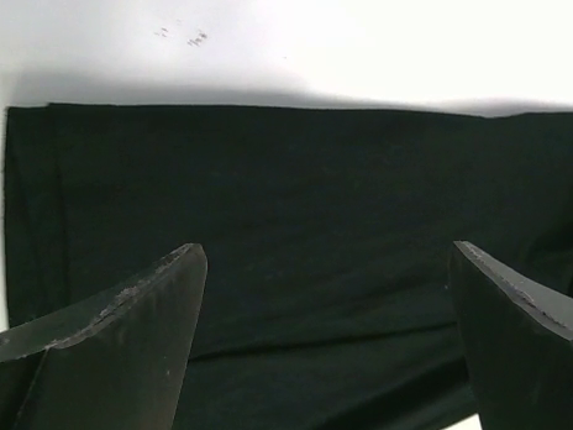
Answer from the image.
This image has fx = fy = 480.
Comparing how far the spot at <501, 200> and the spot at <95, 121> are from the camera, the nearer is the spot at <95, 121>.
Measured from the camera, the spot at <280, 318> is 27.8 centimeters away.
Of the spot at <42, 69> and the spot at <469, 143>, the lower depth value goes to the spot at <42, 69>.
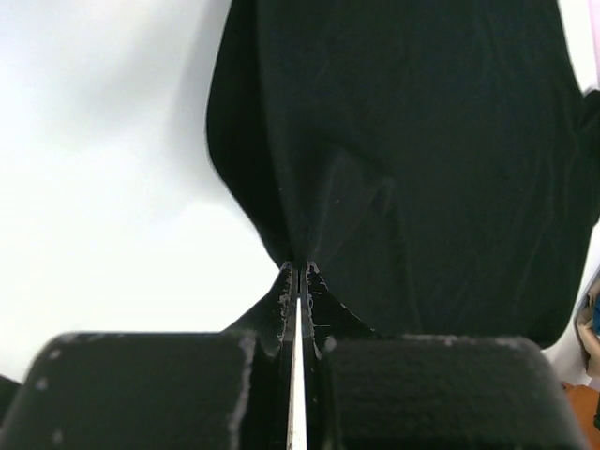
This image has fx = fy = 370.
Comparing how far the spot at <471, 109> and the spot at <203, 82> are from the camera, the nearer is the spot at <203, 82>.
Measured from the camera, the spot at <204, 154> is 25.1 centimeters away.
Of the spot at <184, 214> and the spot at <491, 121>, the lower depth value goes to the spot at <184, 214>.
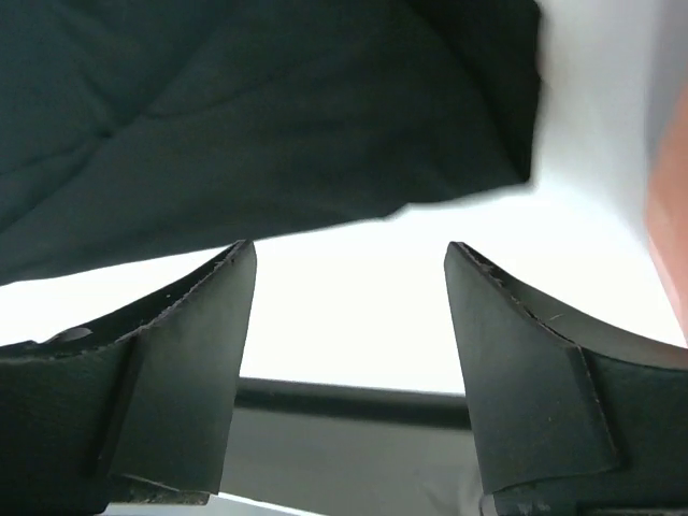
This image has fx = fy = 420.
Comparing how far the spot at <254, 492> and the spot at <228, 259> are from the camera, the nearer is the spot at <228, 259>.
Measured from the camera, the spot at <669, 159> is 18.9 centimeters away.
Of the spot at <440, 286> and the spot at <641, 125>, the lower depth value goes to the spot at <641, 125>.
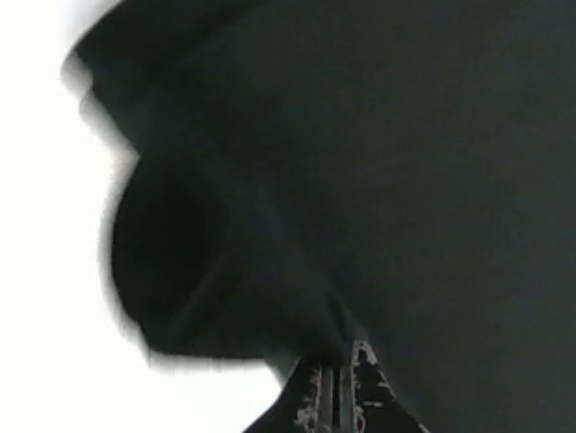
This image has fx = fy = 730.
Comparing how far the spot at <80, 352> and the spot at <424, 292> are from the camera, the nearer is the spot at <80, 352>.
Measured from the camera, the spot at <467, 335> is 29.1 centimeters away.
